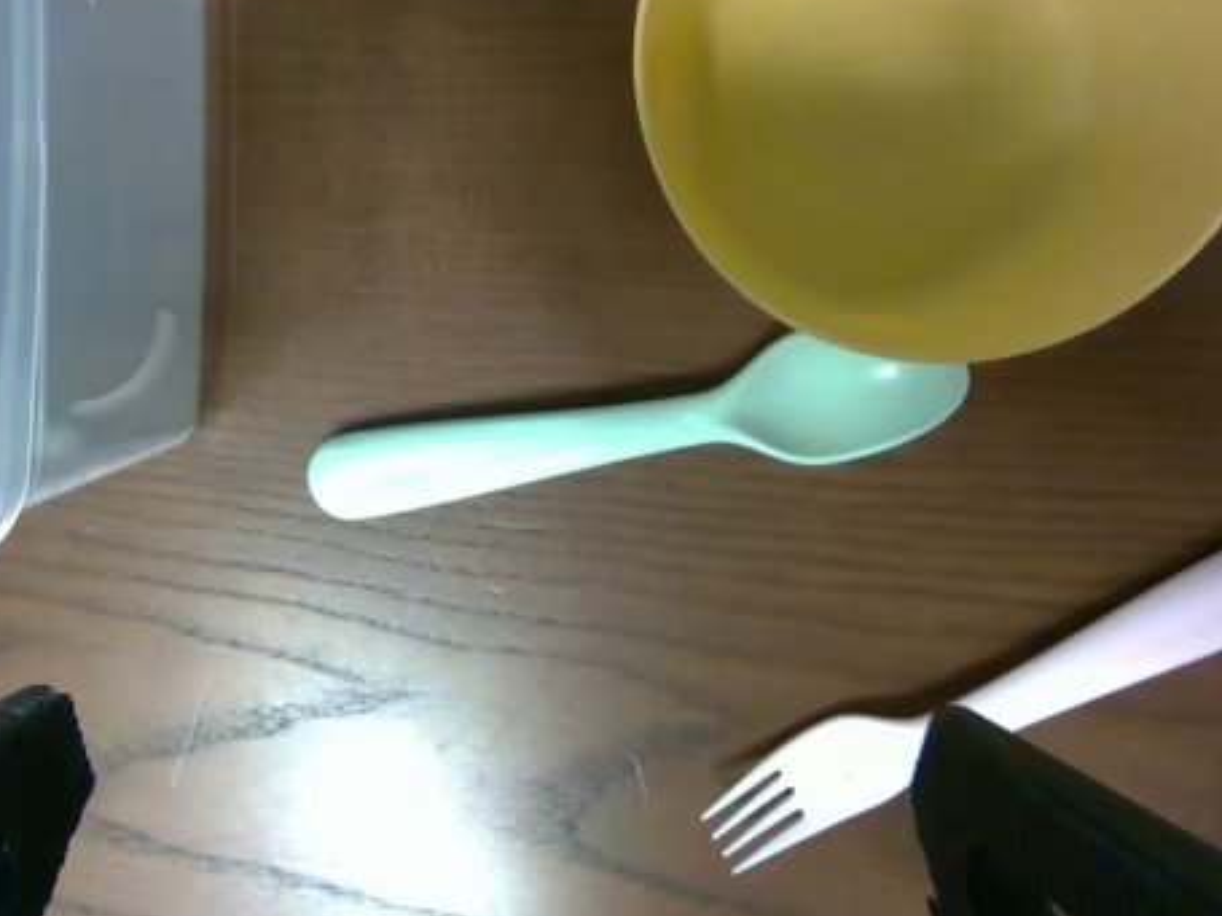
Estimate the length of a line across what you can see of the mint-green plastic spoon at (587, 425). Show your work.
True size ≈ 16.1 cm
Opposite edges: (312, 458), (968, 381)
Apparent size = √((968 − 312)² + (458 − 381)²) = 661 px
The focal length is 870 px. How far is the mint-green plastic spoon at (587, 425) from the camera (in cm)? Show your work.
Depth = focal length × true size / apparent size = 870 × 16.1 / 661 = 21.2 cm
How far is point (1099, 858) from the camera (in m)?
0.067
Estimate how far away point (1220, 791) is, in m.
0.217
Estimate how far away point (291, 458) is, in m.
0.230
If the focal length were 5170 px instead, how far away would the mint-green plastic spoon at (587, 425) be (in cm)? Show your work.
Depth = focal length × true size / apparent size = 5170 × 16.1 / 661 = 125.9 cm
